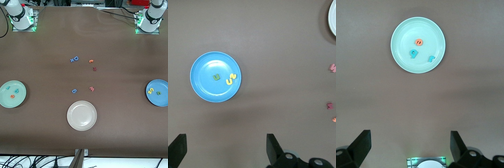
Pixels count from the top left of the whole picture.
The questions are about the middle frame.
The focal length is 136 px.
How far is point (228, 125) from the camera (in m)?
0.580
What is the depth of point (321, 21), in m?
0.521
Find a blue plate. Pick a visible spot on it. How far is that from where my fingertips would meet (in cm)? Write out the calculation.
Where the fingertips would meet: at (226, 136), depth ≈ 16.4 cm
Blue plate: at (201, 78), depth ≈ 54.3 cm
Forward = object depth − fingertip depth = 54.3 − 16.4 = 37.9 cm
Right of the fingertips ≈ -12.6 cm
Down from the fingertips ≈ -8.9 cm
Straight-line distance = √(forward² + right² + down²) = √(37.9² + (-12.6)² + (-8.9)²) = 40.9 cm
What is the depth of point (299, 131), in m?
0.586
